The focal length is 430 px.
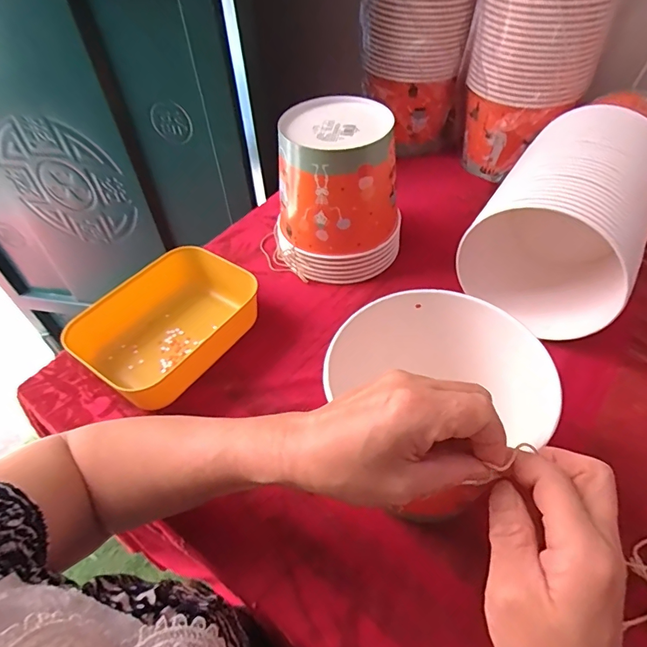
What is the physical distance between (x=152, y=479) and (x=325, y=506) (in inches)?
6.65

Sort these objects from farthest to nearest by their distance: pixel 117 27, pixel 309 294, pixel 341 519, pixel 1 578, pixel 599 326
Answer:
pixel 117 27, pixel 309 294, pixel 599 326, pixel 341 519, pixel 1 578

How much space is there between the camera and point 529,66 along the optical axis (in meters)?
0.571

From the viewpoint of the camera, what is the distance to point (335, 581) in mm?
348

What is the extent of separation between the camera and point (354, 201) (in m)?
0.497

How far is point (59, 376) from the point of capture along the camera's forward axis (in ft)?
1.634

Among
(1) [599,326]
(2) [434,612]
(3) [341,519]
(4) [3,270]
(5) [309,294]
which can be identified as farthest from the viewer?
(4) [3,270]

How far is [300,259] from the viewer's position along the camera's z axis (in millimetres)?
563

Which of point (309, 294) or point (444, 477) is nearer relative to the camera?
point (444, 477)

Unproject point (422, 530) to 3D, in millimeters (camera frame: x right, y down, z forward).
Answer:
(85, 176, 369)

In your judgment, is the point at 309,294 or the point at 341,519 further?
the point at 309,294

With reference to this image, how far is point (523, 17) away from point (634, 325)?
0.398m

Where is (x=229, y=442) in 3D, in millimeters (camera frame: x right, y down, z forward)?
(-59, 75, 272)

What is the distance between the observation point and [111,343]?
1.670ft

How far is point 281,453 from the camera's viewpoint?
0.247 m

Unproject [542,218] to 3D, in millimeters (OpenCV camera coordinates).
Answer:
(228, -110, 453)

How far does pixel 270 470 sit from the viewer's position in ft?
0.819

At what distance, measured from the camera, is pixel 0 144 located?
2.684ft

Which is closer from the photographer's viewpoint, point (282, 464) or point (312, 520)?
point (282, 464)

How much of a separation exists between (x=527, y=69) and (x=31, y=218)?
3.286 ft

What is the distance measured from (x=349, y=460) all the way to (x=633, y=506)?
307 millimetres

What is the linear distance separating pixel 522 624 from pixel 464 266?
36.1 cm

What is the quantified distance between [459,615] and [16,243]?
3.948 feet
